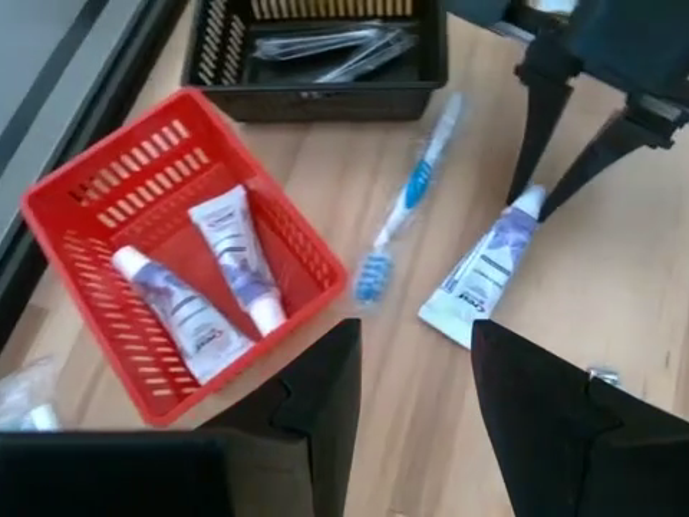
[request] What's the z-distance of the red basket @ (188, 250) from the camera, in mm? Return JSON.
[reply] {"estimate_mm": 288}
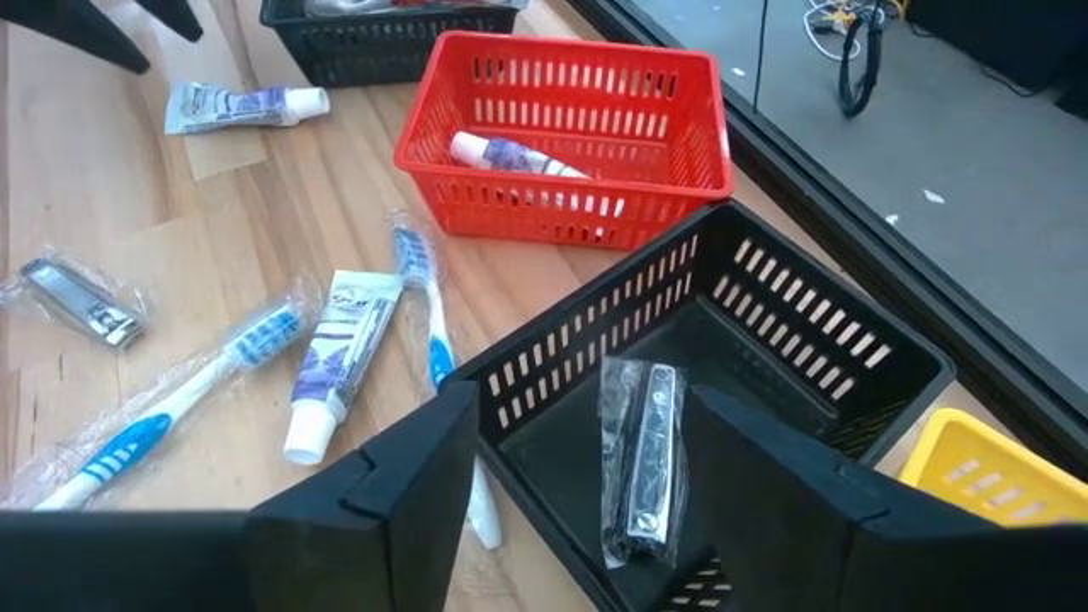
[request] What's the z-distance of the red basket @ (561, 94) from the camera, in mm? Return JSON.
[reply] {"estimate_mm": 323}
